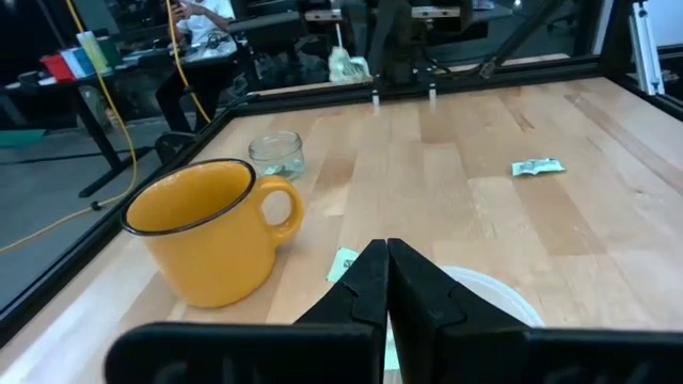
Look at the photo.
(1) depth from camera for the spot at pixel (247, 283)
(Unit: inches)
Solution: Roughly 12.0 inches.
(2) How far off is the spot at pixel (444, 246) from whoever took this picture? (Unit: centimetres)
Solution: Roughly 32.6 centimetres.
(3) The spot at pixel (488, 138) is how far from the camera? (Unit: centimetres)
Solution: Roughly 49.4 centimetres.
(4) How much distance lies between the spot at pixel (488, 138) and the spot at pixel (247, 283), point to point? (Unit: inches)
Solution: Roughly 15.1 inches.
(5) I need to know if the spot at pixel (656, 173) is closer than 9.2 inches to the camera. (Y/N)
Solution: N.
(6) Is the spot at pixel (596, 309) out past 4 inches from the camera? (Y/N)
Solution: Y.
